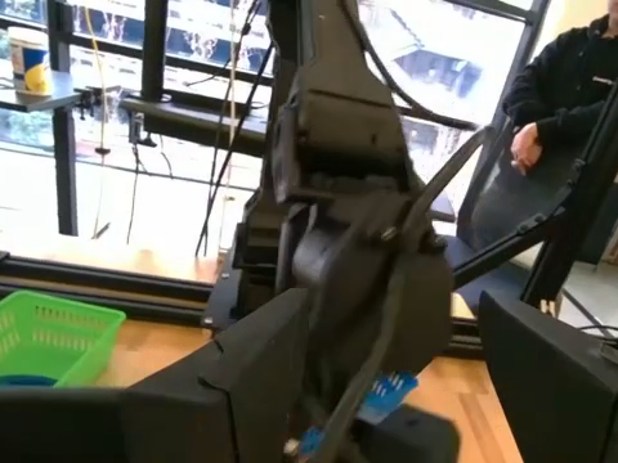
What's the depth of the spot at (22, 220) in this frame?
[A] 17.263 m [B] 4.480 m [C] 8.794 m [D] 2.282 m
[D] 2.282 m
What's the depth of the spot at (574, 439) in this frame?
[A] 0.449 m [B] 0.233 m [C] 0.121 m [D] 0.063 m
[D] 0.063 m
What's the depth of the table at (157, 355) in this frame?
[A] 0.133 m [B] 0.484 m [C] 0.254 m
[B] 0.484 m
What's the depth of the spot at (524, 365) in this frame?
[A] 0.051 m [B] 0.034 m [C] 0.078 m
[C] 0.078 m
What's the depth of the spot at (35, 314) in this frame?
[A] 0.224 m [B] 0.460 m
[B] 0.460 m
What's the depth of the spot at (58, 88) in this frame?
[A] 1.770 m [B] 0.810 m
[A] 1.770 m
